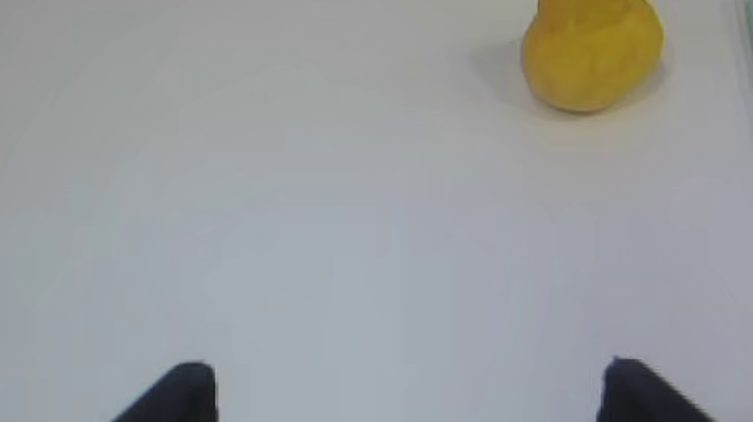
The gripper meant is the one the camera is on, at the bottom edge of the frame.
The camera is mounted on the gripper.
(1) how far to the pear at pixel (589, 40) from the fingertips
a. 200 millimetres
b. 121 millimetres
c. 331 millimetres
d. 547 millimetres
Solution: c.
